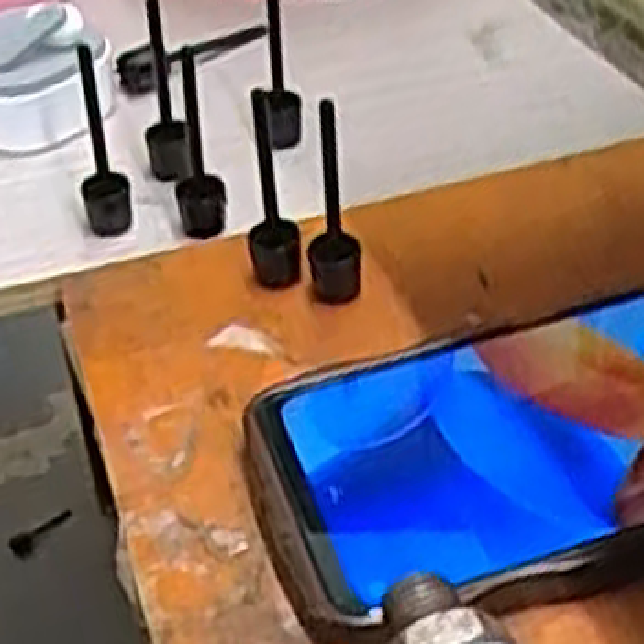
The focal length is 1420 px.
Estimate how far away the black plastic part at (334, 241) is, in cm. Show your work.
Edge pixels: (332, 99), (332, 305)
True size: about 5.6 cm
Size in pixels = 305 - 99 = 206 px
Depth = focal length * true size / size in pixels = 1420 * 5.6 / 206 = 38.6 cm
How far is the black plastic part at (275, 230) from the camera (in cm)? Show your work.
Edge pixels: (262, 90), (261, 287)
True size: about 5.5 cm
Size in pixels = sqrt((262 - 261)^2 + (287 - 90)^2) = 197 px
Depth = focal length * true size / size in pixels = 1420 * 5.5 / 197 = 39.6 cm
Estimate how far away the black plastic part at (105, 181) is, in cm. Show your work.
Edge pixels: (78, 46), (116, 236)
True size: about 5.9 cm
Size in pixels = sqrt((116 - 78)^2 + (236 - 46)^2) = 194 px
Depth = focal length * true size / size in pixels = 1420 * 5.9 / 194 = 43.2 cm
